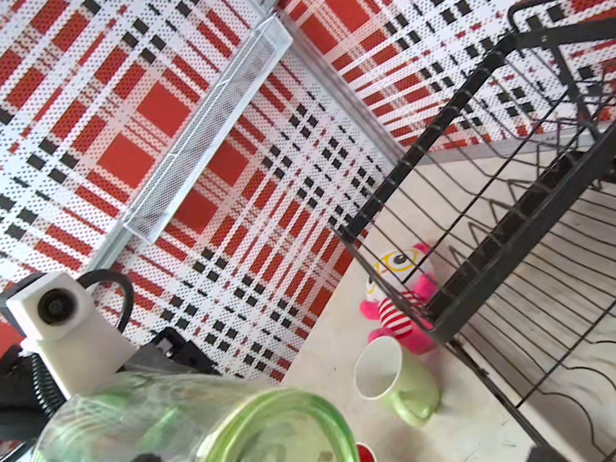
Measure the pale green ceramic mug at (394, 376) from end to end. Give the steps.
Actual span ~ 11.9 cm
Endpoints: (360, 356), (438, 403)
Span in pixels = sqrt((438 - 360)**2 + (403 - 356)**2) = 91 px
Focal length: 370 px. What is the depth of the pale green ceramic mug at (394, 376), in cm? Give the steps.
Depth = focal length * actual span / span in pixels = 370 * 11.9 / 91 = 48.4 cm
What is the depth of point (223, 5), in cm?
74.3
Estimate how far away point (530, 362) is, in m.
0.448
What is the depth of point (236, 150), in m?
0.794
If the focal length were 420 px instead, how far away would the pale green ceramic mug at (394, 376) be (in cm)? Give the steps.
Depth = focal length * actual span / span in pixels = 420 * 11.9 / 91 = 54.9 cm
